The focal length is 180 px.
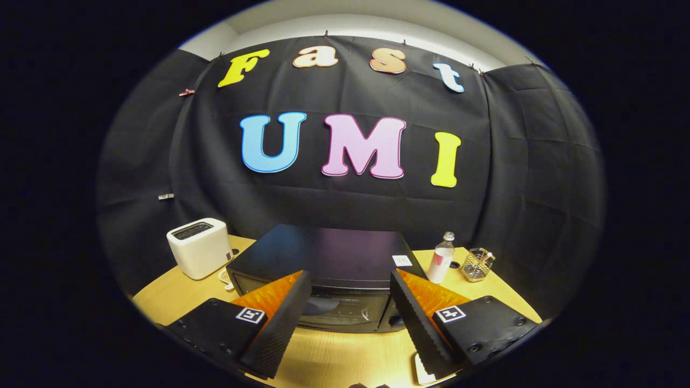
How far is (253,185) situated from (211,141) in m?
0.38

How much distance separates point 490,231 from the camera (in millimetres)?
788

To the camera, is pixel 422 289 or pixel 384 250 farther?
pixel 384 250

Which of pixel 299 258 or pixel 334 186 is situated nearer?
pixel 299 258

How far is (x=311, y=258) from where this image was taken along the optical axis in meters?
0.28

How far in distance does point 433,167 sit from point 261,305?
85.7 cm

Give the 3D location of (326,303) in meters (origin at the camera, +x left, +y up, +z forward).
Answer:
(0.034, -0.171, 0.216)

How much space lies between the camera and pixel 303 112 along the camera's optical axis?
679 millimetres

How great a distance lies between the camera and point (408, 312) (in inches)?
3.25

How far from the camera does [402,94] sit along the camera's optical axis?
0.68 meters

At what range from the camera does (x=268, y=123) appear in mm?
675

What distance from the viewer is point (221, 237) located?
0.43 metres

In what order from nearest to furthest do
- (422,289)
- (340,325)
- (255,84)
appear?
1. (422,289)
2. (340,325)
3. (255,84)

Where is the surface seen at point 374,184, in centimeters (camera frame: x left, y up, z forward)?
(-10.6, 8.2, 76.1)

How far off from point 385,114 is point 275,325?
84.8 centimetres

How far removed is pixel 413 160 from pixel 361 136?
264mm

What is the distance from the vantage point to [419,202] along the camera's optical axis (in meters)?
0.79
